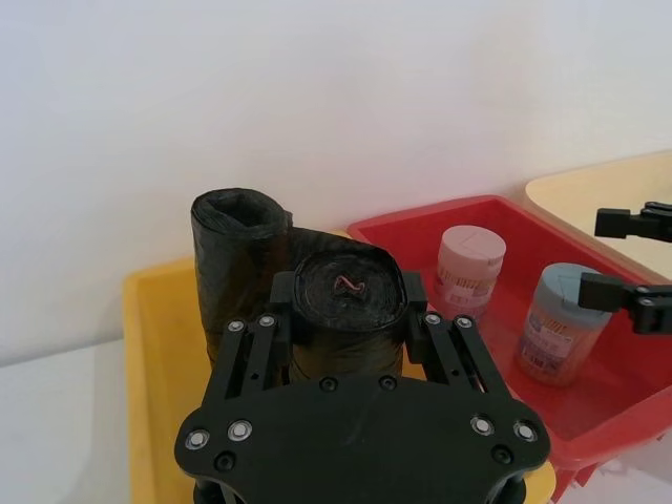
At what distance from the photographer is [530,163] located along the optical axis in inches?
18.10

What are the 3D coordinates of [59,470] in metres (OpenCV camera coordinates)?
(-0.170, 0.134, 0.251)

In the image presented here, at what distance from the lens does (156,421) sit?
0.244 m

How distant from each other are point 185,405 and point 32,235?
0.504 feet

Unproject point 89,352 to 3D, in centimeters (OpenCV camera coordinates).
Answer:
(-19.7, 8.0, 32.9)

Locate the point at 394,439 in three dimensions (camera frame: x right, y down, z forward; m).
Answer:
(0.013, 0.043, 0.094)

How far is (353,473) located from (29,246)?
0.279 metres

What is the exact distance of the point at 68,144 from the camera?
0.810 ft

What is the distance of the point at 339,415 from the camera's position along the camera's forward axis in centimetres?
10.0

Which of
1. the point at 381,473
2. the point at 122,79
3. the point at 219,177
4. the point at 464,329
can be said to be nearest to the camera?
the point at 381,473

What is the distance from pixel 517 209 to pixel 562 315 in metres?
0.166

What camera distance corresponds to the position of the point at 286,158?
31.9 cm

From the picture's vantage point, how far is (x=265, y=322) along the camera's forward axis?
151 millimetres

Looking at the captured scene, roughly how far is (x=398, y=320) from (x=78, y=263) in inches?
9.76

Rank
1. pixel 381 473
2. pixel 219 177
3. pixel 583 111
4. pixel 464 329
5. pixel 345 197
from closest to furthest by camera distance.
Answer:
1. pixel 381 473
2. pixel 464 329
3. pixel 219 177
4. pixel 345 197
5. pixel 583 111

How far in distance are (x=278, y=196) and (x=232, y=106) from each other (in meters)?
0.078

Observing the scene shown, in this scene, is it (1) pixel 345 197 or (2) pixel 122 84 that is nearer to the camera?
(2) pixel 122 84

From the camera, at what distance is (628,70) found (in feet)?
1.503

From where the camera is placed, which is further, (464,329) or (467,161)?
(467,161)

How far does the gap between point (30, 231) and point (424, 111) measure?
31.2cm

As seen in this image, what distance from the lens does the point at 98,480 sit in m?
0.249

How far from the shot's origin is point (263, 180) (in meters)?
0.318

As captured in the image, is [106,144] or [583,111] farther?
[583,111]
